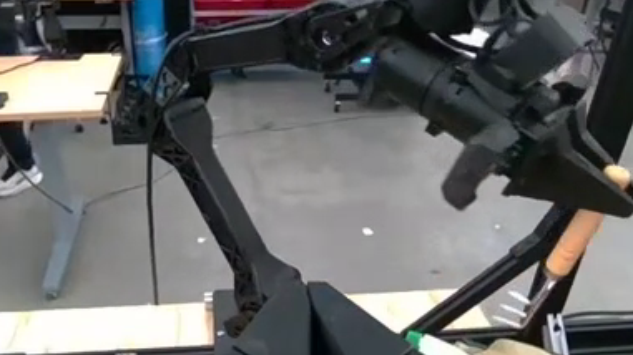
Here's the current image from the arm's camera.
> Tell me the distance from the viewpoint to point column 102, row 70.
Depth: 2163 mm.
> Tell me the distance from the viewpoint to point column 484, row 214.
Depth: 2896 mm.
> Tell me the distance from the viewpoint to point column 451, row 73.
Depth: 413 mm.
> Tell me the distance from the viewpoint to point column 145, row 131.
Depth: 599 mm.
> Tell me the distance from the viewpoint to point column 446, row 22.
Depth: 405 mm.
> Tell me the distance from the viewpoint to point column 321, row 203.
Depth: 2895 mm.
